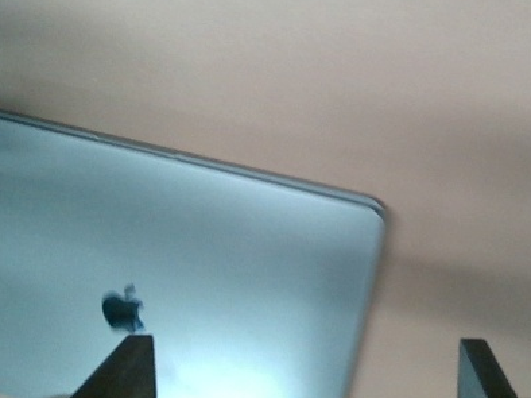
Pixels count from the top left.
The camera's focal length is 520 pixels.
Where is the lid near (155,266) left-right relative to the gripper fingers, and how far? Answer in centimetres. Reply in plain English.
Roughly 10.8 cm to the left.
From the fingertips, how far forward (along the gripper axis) is the lid near (155,266)? Answer in centimetres. Reply in plain English.
Approximately 16.4 cm.
